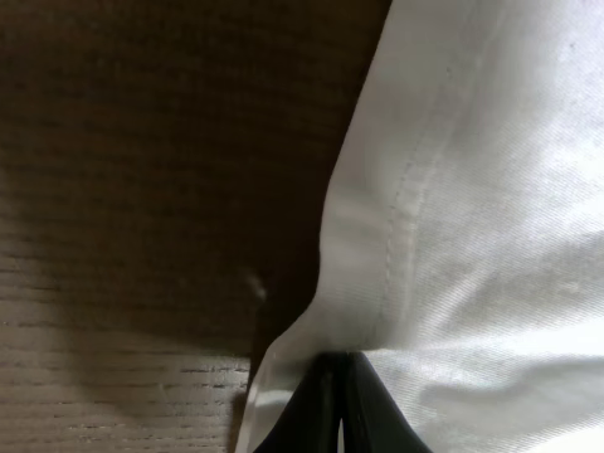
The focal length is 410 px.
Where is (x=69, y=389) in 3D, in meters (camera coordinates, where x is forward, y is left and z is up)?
(0.087, 0.047, -0.033)

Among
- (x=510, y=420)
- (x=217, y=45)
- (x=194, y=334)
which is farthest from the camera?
(x=510, y=420)

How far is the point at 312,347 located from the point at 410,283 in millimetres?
26

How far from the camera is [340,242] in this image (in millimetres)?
83

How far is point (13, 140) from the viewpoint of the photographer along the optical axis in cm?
6.7

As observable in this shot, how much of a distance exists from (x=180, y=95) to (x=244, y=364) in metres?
0.057

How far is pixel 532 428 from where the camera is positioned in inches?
4.60

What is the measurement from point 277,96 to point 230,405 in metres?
0.069

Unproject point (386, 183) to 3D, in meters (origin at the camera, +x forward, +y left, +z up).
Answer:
(0.079, -0.017, 0.009)

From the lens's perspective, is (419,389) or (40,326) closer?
(40,326)

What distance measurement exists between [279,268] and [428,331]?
0.039m

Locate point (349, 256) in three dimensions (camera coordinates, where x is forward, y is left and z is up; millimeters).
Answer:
(84, -10, -6)

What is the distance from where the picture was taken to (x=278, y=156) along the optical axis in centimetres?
7.4

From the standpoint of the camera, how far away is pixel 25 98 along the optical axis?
2.58 inches

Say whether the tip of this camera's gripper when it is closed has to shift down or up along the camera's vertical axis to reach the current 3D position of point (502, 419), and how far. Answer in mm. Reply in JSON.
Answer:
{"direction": "down", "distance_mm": 23}

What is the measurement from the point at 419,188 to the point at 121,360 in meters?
0.070

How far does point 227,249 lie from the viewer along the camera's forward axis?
0.263ft

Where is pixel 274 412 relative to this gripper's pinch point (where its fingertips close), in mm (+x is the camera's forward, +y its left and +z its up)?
(3, 14, -10)

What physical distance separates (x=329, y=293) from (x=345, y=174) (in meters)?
0.026

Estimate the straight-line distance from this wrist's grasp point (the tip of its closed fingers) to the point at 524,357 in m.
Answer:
0.053

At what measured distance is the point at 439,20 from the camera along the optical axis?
69 mm

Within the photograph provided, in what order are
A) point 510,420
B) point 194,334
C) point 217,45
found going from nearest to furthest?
point 217,45 → point 194,334 → point 510,420

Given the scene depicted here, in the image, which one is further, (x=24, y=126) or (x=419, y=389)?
(x=419, y=389)

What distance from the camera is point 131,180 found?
0.238ft

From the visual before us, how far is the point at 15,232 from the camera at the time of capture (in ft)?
0.240

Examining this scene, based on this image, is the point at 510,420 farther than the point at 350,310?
Yes

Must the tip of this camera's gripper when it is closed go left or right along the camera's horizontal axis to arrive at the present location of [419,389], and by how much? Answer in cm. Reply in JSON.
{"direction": "right", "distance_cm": 2.3}
